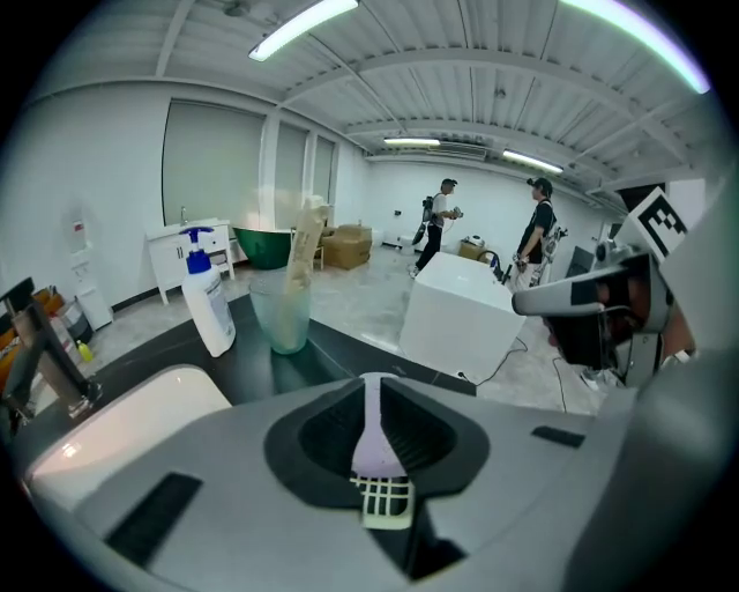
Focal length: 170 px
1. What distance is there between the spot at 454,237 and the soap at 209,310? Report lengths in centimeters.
456 centimeters
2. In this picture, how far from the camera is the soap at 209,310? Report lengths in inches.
6 inches
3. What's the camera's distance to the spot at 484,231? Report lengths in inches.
137 inches
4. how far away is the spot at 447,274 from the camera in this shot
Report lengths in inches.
50 inches
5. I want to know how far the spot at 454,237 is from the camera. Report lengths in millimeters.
3842 millimeters
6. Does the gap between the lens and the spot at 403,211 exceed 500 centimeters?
No
